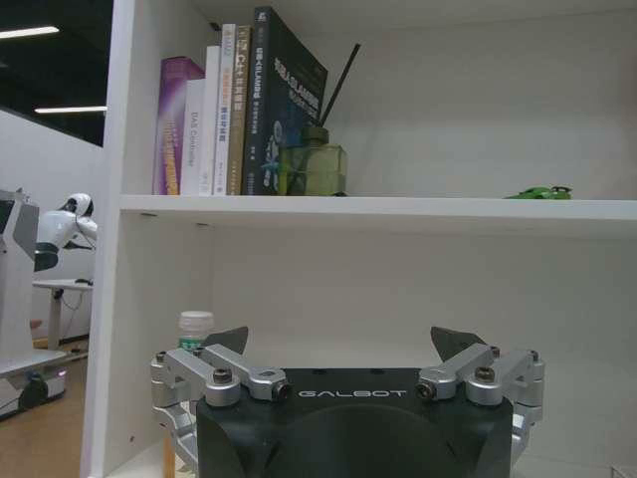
Q1. In the actual world, point (614, 394) is how far from point (297, 175)?
A: 44 in
B: 5 in
C: 22 in
D: 11 in
A1. C

Q2. Out of point (27, 167) and point (533, 33), which one is the farther away?
A: point (533, 33)
B: point (27, 167)
A2. B

Q3. What's the as-the-crow-flies distance from point (27, 167) to point (301, 234)?
A: 36 in
B: 76 in
C: 341 in
D: 161 in
A3. D

Q4. Between point (39, 30) and point (533, 33), what's the distance?
A: 223 in
B: 659 in
C: 383 in
A4. A

Q5. From where this photo was taken, how far away is point (308, 331)?
A: 14 in
B: 8 in
C: 48 in
D: 26 in
A5. D

Q6. Compare point (39, 30) with point (614, 394): which one is closer to the camera?
A: point (614, 394)
B: point (39, 30)
A6. A

Q7. How far back from the lens is point (297, 175)?
A: 22 in
B: 44 in
A7. A

